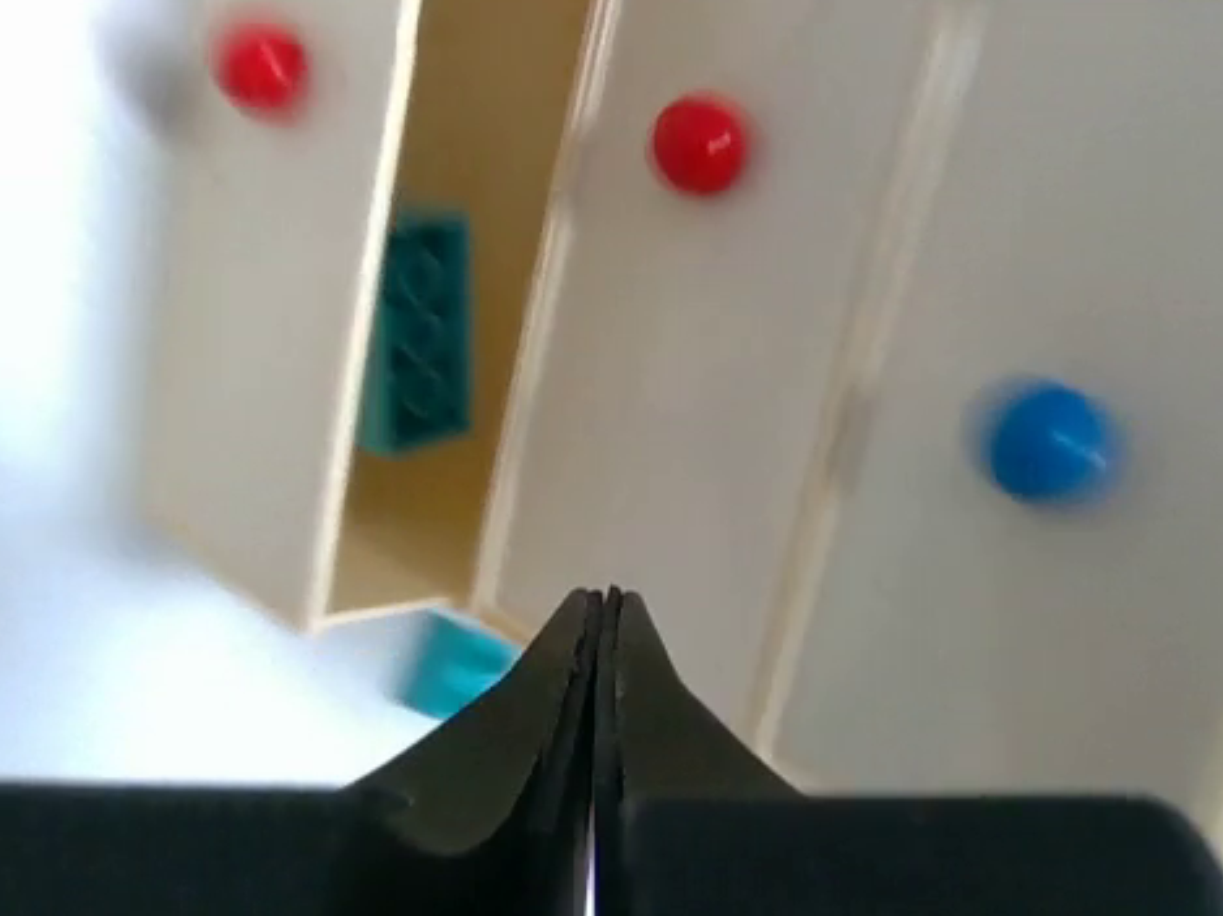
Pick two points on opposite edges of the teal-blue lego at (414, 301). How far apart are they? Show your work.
Physical size ≈ 6.4 cm
Edge pixels: (414, 210), (414, 447)
Size in pixels = 447 − 210 = 237 px
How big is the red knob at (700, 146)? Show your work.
Physical size ≈ 1.8 cm
Edge pixels: (700, 95), (700, 194)
Size in pixels = 194 − 95 = 99 px
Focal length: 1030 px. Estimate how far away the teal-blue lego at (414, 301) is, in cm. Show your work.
Distance = focal length × physical size ÷ size in pixels = 1030 × 6.4 ÷ 237 = 27.8 cm
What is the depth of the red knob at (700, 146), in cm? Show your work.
Distance = focal length × physical size ÷ size in pixels = 1030 × 1.8 ÷ 99 = 18.7 cm
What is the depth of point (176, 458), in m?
0.25
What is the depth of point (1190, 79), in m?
0.15
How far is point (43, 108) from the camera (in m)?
0.21
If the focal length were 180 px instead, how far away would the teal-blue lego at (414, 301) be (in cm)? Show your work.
Distance = focal length × physical size ÷ size in pixels = 180 × 6.4 ÷ 237 = 4.9 cm
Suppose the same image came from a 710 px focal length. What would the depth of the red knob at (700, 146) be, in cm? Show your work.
Distance = focal length × physical size ÷ size in pixels = 710 × 1.8 ÷ 99 = 12.9 cm
